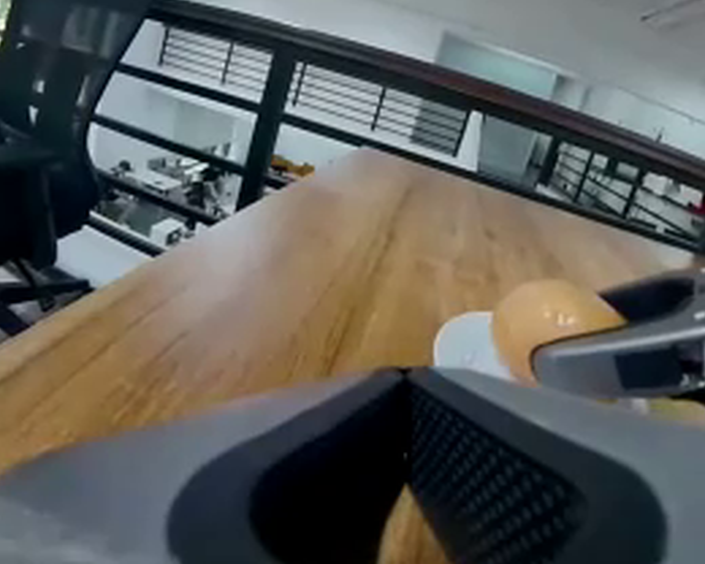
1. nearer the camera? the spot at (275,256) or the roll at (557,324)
the roll at (557,324)
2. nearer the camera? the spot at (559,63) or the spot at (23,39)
the spot at (23,39)
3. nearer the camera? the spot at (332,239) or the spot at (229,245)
the spot at (229,245)
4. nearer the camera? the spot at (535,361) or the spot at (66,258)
the spot at (535,361)
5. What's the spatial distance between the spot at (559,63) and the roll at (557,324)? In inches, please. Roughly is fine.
249 inches
